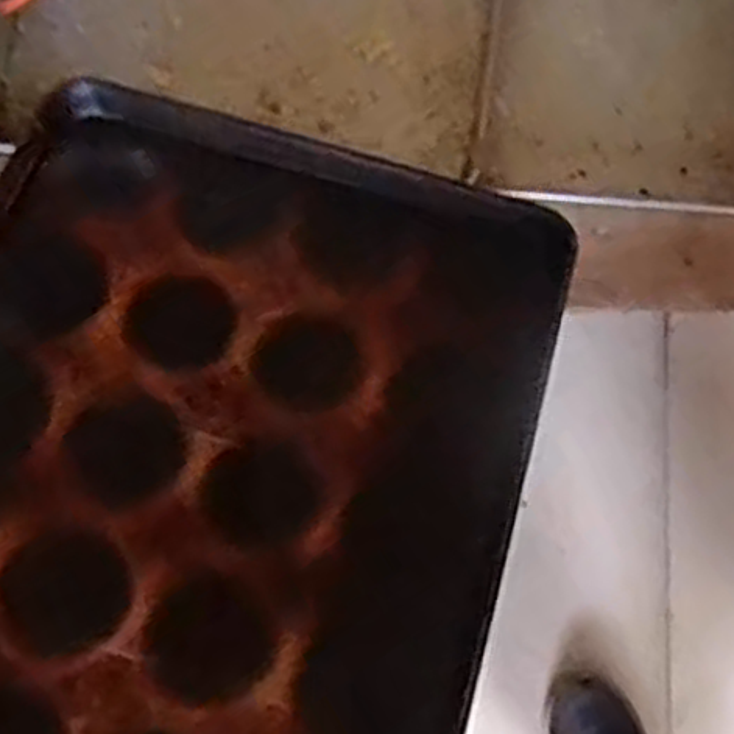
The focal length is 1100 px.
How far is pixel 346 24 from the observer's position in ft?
4.213

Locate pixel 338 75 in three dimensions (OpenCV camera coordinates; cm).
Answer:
(-3.3, -34.7, 128.2)

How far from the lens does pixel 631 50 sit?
1.307m

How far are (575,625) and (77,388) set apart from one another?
2.273 feet

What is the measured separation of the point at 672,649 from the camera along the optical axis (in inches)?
48.51

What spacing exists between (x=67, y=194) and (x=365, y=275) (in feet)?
0.727

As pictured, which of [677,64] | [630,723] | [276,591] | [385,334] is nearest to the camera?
[276,591]

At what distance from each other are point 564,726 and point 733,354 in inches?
18.06

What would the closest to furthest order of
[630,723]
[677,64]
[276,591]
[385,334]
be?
[276,591] < [385,334] < [630,723] < [677,64]

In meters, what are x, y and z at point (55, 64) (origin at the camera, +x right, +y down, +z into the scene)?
(-0.376, -0.365, 1.304)

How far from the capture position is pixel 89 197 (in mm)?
781

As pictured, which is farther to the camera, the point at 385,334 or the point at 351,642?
the point at 385,334

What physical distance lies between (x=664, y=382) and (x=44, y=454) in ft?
2.594

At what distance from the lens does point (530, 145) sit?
129.9 cm

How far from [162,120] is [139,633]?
0.367 metres

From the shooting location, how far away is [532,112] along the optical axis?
1.297 meters

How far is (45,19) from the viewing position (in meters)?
1.321

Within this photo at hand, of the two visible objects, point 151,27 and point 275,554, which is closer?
point 275,554

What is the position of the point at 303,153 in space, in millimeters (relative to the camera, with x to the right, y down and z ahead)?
(-47, -157, 794)

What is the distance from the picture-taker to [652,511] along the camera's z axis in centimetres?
126.0

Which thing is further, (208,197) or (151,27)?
(151,27)

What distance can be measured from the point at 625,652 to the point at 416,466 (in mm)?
604

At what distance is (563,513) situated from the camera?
123.5 cm
